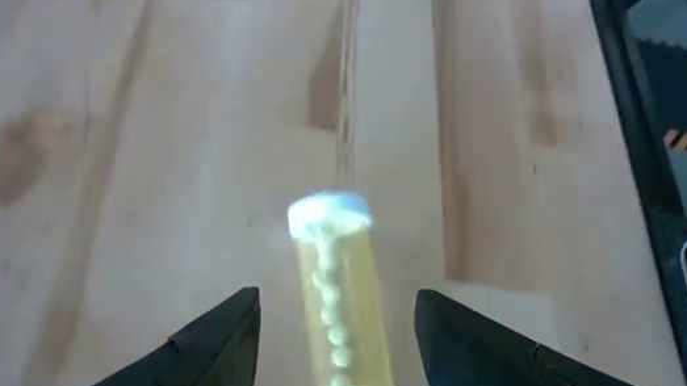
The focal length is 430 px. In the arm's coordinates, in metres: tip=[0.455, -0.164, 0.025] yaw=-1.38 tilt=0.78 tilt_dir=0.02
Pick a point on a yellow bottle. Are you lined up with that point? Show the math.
Yellow bottle: at (343, 309)
Where the gripper would land if lowered straight down: (320, 336)
Gap right in the image ≈ 0.008 m
Gap up in the image ≈ 0.009 m
Image right, in the arm's axes = (cos(yaw), sin(yaw)) = (cos(-1.38), sin(-1.38)) = (0.190, -0.982)
Image up, in the arm's axes = (-sin(yaw), cos(yaw)) = (0.982, 0.190)
Move = gap right × image right + gap up × image up = 0.008 × (0.190, -0.982) + 0.009 × (0.982, 0.190) = (0.010, -0.006) m
New position = tip + move = (0.455, -0.164) + (0.010, -0.006) = (0.465, -0.170) m
Length of the move = √(0.010² + (-0.006)²) = 0.012 m
Lined up (within 0.02 m)? 0.012 < 0.02, so yes
